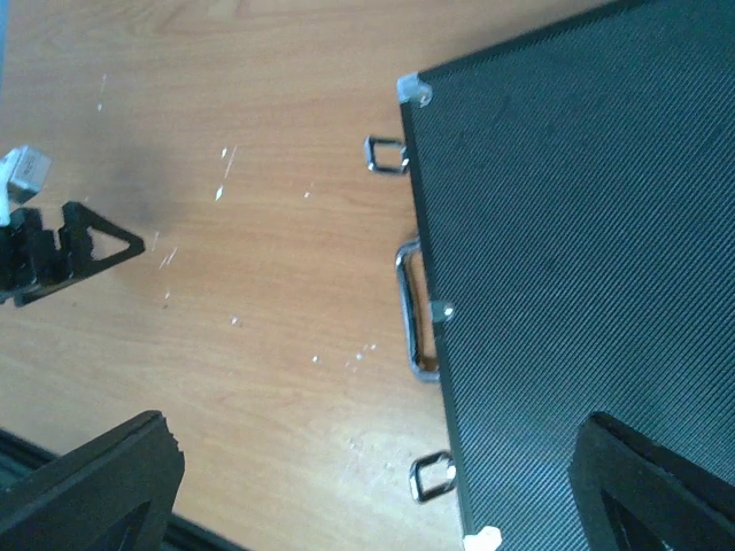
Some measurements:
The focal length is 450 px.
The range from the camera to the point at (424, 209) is 276 mm.
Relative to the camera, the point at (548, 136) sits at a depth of 247 mm.
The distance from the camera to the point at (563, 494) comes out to 235 mm.
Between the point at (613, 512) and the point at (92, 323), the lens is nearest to the point at (613, 512).
